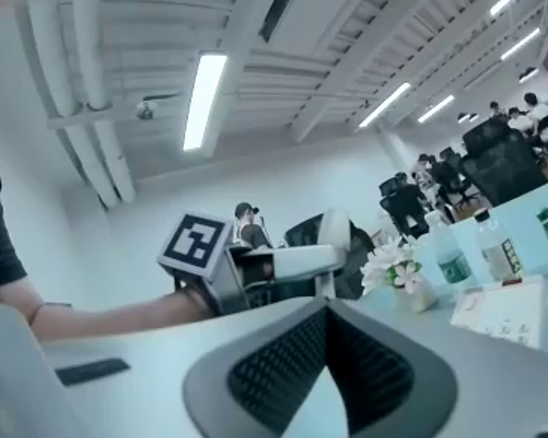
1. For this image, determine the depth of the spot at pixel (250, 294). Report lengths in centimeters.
approx. 23 cm
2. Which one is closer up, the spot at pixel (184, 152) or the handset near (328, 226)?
the handset near (328, 226)
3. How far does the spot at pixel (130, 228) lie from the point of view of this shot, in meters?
approx. 2.64 m
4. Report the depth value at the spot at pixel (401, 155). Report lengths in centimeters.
approx. 373 cm
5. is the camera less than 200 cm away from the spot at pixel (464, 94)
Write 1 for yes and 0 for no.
0
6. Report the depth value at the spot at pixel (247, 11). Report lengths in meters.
approx. 1.31 m
